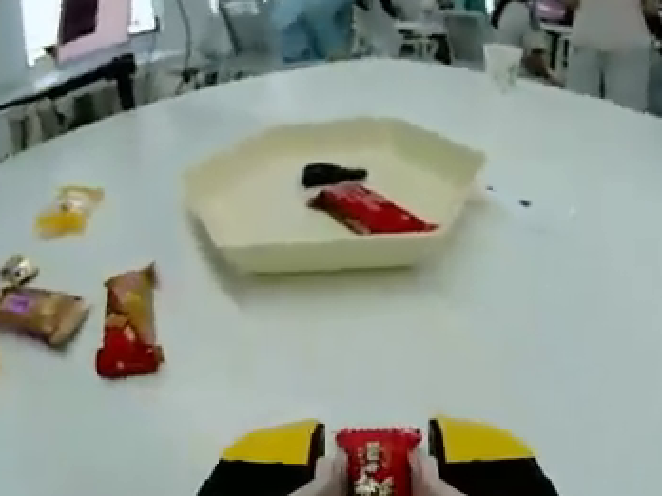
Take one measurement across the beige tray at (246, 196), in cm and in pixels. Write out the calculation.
Physical size ≈ 20.6 cm
Opposite edges: (187, 204), (472, 186)
Size in pixels = √((472 - 187)² + (204 - 186)²) = 286 px
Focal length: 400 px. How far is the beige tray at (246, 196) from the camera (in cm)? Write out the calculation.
Depth = focal length · physical size / size in pixels = 400 · 20.6 / 286 = 28.8 cm
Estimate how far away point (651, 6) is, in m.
1.20
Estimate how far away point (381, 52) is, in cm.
262.3
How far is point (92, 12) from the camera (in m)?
0.65
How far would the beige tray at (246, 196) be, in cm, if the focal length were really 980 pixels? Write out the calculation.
Depth = focal length · physical size / size in pixels = 980 · 20.6 / 286 = 70.6 cm
